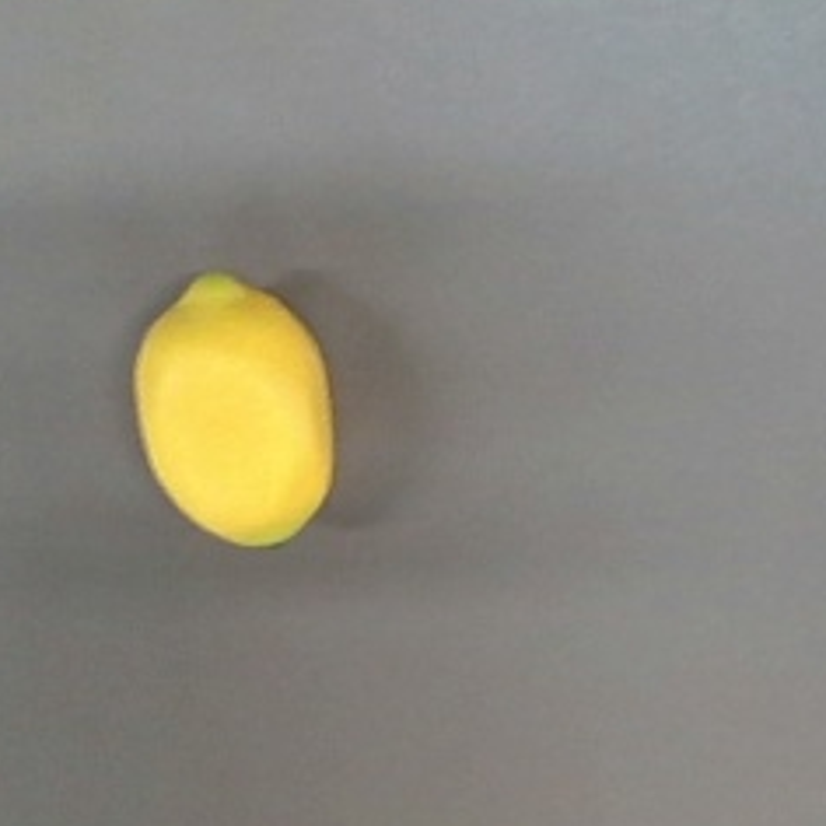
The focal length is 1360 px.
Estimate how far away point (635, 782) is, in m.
0.535
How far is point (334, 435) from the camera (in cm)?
48.9
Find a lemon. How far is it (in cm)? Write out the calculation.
Position in the image: (229, 372)
Endpoints: (232, 278), (232, 540)
Size in pixels = 540 - 278 = 262 px
Actual size ≈ 8.7 cm
Distance from the camera = focal length * actual size / size in pixels = 1360 * 8.7 / 262 = 45.2 cm
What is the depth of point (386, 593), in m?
0.509
